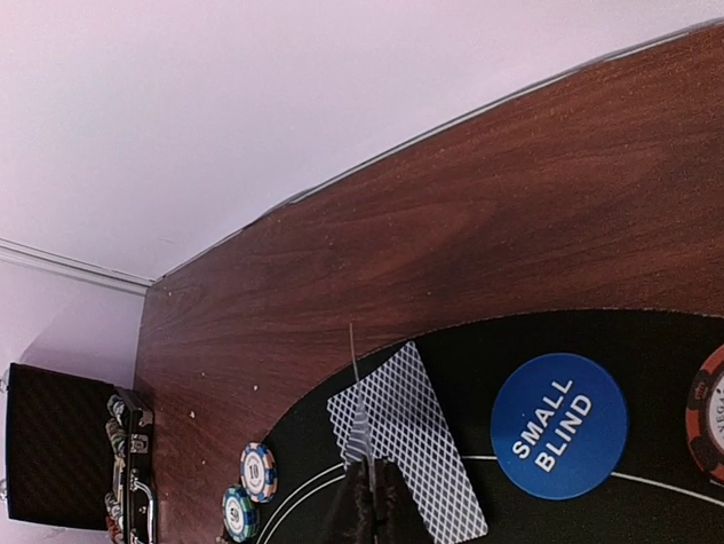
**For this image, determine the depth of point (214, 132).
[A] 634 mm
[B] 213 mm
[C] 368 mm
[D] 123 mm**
B

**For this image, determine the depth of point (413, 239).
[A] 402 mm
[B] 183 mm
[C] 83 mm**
B

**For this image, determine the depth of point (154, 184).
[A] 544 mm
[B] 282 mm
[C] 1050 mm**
B

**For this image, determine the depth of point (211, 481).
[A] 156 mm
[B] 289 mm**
B

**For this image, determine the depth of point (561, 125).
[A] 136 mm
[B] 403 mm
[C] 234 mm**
A

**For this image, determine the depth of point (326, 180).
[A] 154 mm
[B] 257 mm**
B

